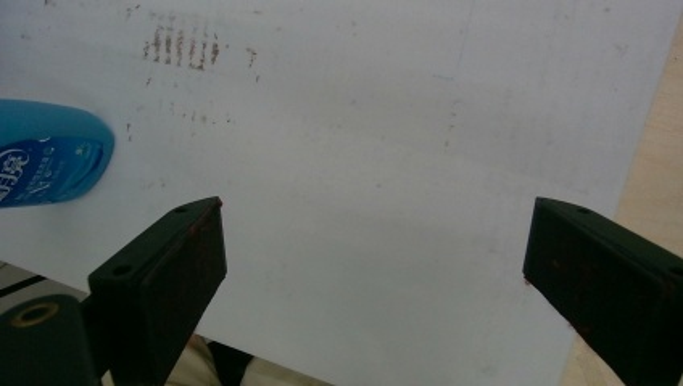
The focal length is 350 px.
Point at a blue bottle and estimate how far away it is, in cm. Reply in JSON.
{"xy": [55, 139], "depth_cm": 27.4}
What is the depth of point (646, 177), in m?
0.239
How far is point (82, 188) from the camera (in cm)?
32.2
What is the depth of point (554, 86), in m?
0.241
